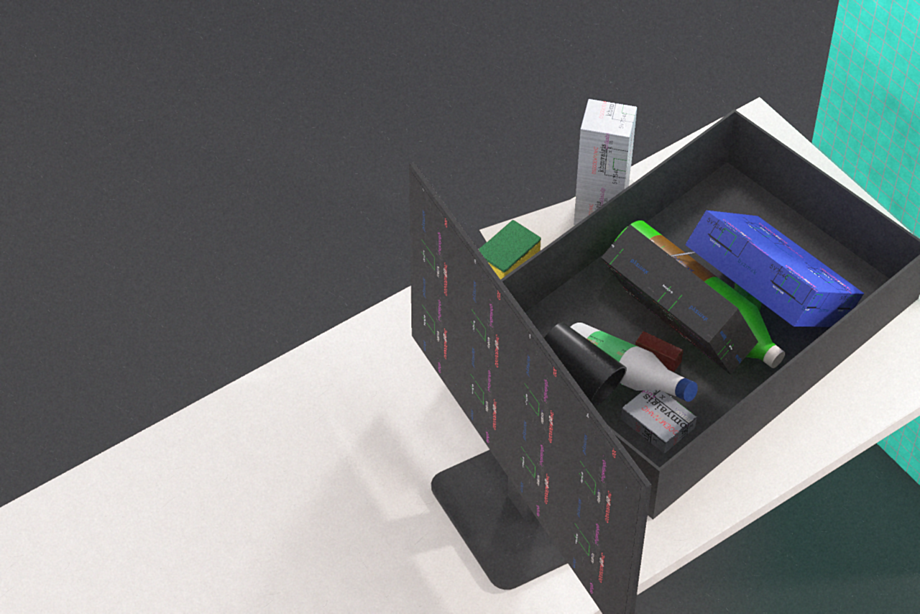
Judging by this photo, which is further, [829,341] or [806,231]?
[806,231]

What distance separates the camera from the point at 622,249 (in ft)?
10.27

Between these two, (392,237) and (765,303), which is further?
(392,237)

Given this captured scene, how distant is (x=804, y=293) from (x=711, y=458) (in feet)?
0.92

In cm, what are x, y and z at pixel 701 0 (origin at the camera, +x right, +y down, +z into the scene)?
(55.0, -69.9, 496.0)

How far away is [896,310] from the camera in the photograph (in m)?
3.33

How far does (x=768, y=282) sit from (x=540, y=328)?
0.36 meters

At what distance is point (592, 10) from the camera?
4936 millimetres

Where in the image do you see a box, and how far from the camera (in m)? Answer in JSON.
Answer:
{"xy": [603, 155], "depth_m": 3.326}

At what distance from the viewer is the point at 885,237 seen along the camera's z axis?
3.34 m

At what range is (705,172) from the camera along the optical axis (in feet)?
11.52

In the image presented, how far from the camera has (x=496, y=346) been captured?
2.89 metres

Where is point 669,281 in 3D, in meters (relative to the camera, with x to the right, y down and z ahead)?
(0.298, -0.036, 3.091)

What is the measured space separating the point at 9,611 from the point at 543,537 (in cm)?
74.9

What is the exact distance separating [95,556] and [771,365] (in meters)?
1.02

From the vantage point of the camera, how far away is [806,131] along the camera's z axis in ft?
15.42

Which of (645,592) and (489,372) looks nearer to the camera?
(489,372)

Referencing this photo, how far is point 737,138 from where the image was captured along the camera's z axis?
11.454ft
